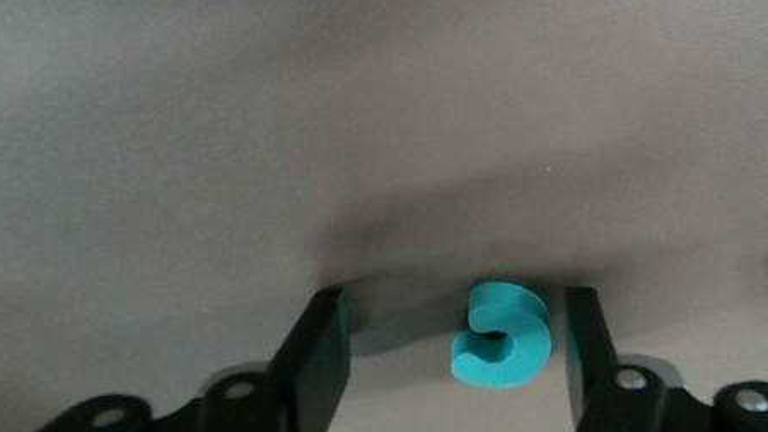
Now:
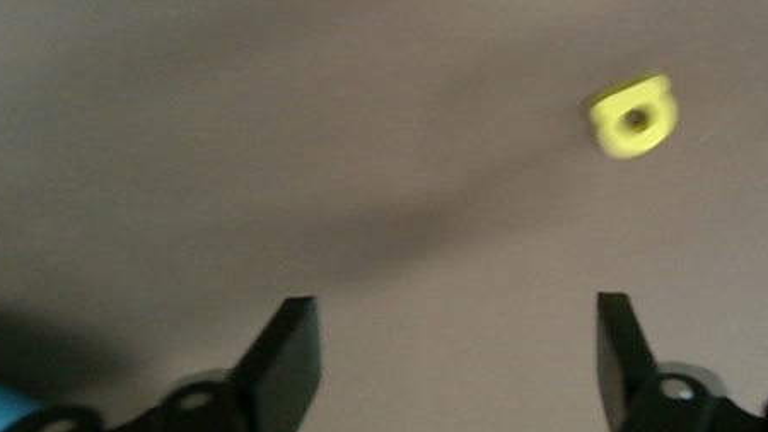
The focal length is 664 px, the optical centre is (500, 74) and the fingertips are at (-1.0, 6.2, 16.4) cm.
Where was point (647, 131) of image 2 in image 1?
out of view
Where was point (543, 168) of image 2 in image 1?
[711, 328]
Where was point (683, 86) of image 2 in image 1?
out of view
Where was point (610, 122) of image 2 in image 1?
out of view
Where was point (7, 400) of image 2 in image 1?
out of view
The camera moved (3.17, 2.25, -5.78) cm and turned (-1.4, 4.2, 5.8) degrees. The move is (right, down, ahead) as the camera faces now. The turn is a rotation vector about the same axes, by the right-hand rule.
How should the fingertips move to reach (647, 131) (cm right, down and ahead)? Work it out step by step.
In image 1: out of view, so can't triangulate
Depth by eye ≈ 22.4 cm
Right of the camera = (x - centre x) * depth / focal length = (647 - 500) * 22.4 / 664 = 5.0 cm
Down from the camera = (y - centre y) * depth / focal length = (131 - 74) * 22.4 / 664 = 1.9 cm
From the fingertips = (right, down, depth) - fingertips = (5.0, 1.9, 22.4) - (-1.0, 6.2, 16.4) = (6.0, -4.3, 6.0) cm
Would closing now pinch that exact spot? no
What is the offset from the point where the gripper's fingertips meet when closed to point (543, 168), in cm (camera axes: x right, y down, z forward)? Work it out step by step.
In image 1: (711, 328)
Lens distortion: small
With the camera's turn undone = (711, 328) rotated by (1.4, -4.2, -5.8) degrees = (680, 285)
Shift in x = 680 - 543 = 137 px
Pixels from centre = 680 - 500 = 180 px
Depth = (focal length * move right - pixels from centre * move ahead) / shift = (664 * 3.17 - 180 * (-5.78)) / 137 = (2104.88 - (-1040.4)) / 137 = 3145.28 / 137 = 23.0 cm
Right of the camera = (x - centre x) * depth / focal length = (543 - 500) * 23.0 / 664 = 1.5 cm
Down from the camera = (y - centre y) * depth / focal length = (168 - 74) * 23.0 / 664 = 3.3 cm
From the fingertips = (right, down, depth) - fingertips = (1.5, 3.3, 23.0) - (-1.0, 6.2, 16.4) = (2.5, -2.9, 6.6) cm
Would closing now pinch that exact spot? no
